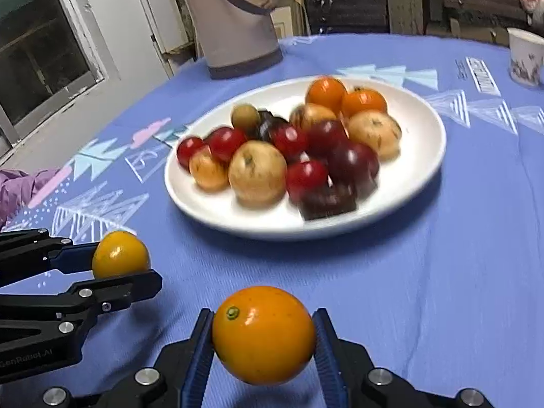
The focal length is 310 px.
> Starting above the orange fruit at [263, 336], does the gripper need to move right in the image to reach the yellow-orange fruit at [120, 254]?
no
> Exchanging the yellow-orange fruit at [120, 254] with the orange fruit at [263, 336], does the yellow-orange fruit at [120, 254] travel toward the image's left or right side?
right
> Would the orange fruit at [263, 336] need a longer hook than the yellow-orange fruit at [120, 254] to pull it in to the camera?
no
